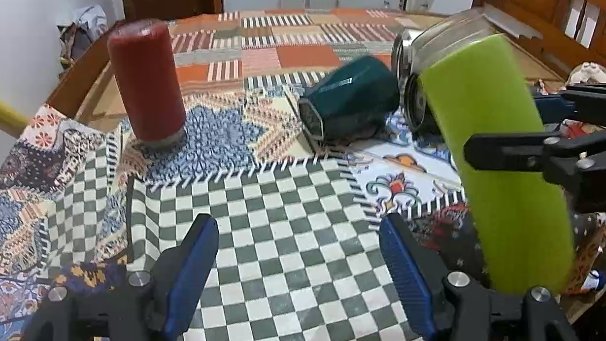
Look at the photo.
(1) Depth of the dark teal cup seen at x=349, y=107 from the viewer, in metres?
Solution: 0.270
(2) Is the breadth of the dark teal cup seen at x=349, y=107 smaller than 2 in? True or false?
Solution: false
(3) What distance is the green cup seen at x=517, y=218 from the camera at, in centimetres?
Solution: 12.4
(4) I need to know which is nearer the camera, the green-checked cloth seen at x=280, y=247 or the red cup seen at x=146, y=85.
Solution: green-checked cloth
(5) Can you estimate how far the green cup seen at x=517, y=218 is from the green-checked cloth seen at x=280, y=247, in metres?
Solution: 0.154
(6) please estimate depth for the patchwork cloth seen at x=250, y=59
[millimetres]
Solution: 876
